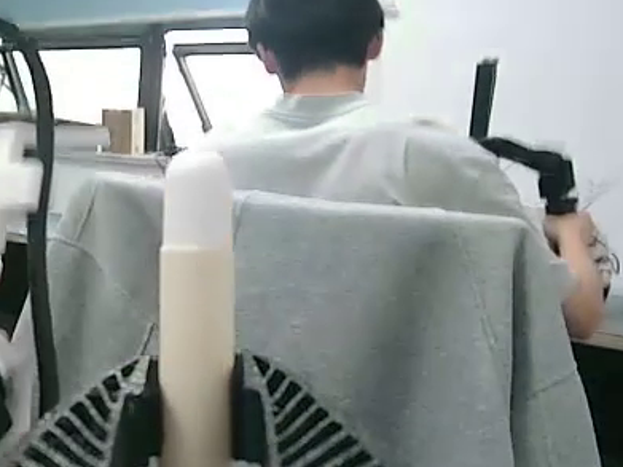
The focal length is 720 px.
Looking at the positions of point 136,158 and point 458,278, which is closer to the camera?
point 458,278

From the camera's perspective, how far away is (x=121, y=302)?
0.638 meters

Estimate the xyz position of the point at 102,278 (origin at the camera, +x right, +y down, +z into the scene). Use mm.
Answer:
(-190, 41, 643)

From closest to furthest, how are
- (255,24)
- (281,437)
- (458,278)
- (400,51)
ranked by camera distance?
(281,437) < (458,278) < (255,24) < (400,51)

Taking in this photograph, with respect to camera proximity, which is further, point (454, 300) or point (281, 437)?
point (454, 300)

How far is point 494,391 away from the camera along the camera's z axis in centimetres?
54.3

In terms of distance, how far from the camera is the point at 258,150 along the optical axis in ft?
2.360

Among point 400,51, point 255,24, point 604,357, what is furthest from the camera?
point 400,51

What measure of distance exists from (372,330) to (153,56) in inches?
58.30

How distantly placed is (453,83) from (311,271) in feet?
3.795

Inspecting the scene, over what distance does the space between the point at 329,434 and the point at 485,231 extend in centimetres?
46.4

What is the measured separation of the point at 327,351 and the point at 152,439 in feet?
1.495

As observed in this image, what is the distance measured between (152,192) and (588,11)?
1.200 m

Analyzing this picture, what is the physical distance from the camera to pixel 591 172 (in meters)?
1.515

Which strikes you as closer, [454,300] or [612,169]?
[454,300]

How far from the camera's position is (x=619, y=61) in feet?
4.922

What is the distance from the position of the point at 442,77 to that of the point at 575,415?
1.192 metres

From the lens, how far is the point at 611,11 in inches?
59.36

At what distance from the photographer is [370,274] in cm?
56.5

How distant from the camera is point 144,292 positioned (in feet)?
2.073

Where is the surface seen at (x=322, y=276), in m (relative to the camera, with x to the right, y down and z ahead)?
(0.009, 0.034, 0.574)

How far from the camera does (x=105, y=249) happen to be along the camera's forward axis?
0.642 m

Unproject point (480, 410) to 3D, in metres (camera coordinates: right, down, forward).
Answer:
(0.123, 0.130, 0.545)
